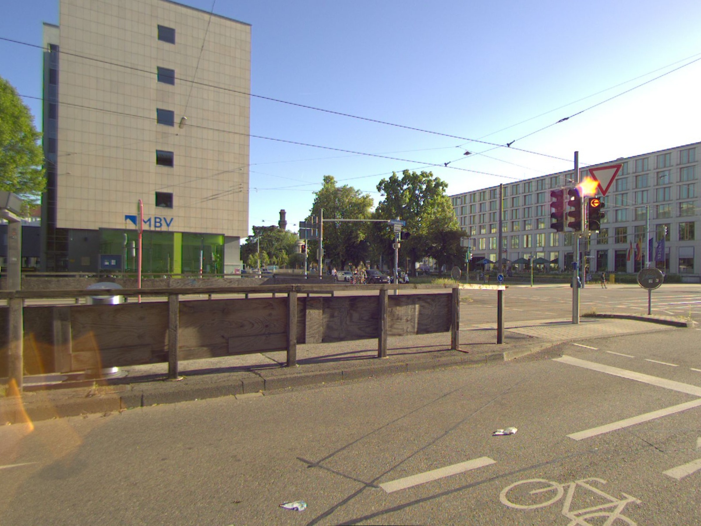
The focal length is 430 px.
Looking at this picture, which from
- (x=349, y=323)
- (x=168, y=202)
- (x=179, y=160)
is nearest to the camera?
(x=349, y=323)

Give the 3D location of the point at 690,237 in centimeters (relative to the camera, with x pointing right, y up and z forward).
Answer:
(5808, 417, 6992)

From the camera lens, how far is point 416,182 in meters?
65.5

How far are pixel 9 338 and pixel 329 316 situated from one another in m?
3.49

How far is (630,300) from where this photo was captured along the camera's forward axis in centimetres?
1847

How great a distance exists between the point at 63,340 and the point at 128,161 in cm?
3539

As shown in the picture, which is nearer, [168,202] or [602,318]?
[602,318]

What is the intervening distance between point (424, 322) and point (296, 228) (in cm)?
2887

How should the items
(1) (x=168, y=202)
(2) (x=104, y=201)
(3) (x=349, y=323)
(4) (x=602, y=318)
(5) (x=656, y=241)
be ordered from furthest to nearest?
(5) (x=656, y=241), (1) (x=168, y=202), (2) (x=104, y=201), (4) (x=602, y=318), (3) (x=349, y=323)

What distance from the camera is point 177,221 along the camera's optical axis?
37.4 m

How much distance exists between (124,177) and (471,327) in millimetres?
34218

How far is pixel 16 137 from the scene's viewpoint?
28.6m

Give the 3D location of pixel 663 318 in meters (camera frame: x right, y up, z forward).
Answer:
(8.61, -1.47, 11.26)

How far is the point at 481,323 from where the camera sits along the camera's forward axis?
415 inches

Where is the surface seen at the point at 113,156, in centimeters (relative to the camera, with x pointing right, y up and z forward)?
(-1852, 802, 3537)

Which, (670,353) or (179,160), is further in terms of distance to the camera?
(179,160)

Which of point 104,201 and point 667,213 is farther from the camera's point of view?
point 667,213

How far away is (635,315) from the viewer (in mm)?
11969

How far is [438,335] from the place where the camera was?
8.39m

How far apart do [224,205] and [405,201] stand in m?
33.1

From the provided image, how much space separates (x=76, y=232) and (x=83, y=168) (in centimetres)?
468

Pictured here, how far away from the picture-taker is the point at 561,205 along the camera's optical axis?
10.9 m

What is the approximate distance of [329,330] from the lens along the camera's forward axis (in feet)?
20.1
